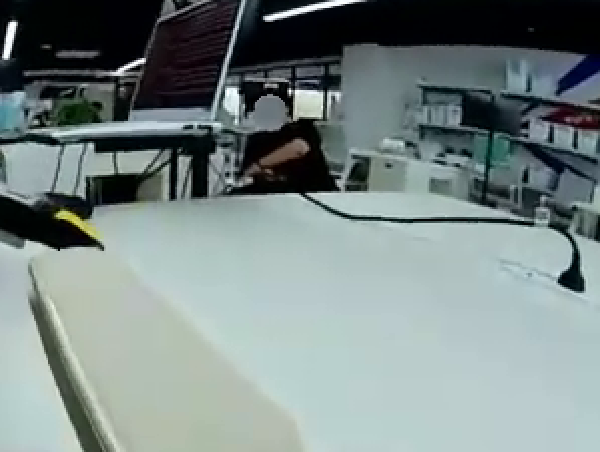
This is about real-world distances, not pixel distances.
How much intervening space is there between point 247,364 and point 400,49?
6016 mm

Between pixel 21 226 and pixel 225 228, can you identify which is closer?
pixel 21 226

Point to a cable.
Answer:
(462, 219)

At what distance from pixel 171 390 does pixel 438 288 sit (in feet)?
0.943

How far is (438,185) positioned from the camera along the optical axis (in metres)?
3.704

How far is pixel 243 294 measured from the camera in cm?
29.9

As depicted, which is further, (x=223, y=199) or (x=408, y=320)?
(x=223, y=199)

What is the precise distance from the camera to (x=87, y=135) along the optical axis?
0.506m

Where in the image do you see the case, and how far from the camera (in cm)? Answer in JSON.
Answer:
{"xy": [159, 384], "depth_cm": 13.0}

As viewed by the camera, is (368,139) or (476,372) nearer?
(476,372)

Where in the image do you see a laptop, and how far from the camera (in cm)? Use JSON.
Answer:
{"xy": [189, 53], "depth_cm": 70.8}

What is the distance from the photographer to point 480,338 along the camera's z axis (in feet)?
0.884

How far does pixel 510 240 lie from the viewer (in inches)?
25.67

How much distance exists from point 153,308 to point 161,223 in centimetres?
32.1

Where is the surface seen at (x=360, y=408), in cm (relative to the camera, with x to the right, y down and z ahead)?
(3.0, 8.2, 18.1)

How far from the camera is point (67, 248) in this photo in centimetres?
27.8

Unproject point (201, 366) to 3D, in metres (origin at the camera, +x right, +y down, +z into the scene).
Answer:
(-0.035, 0.051, 0.144)

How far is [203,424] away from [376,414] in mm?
94

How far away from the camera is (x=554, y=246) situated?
0.672 metres

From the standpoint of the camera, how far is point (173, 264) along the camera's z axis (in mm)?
349
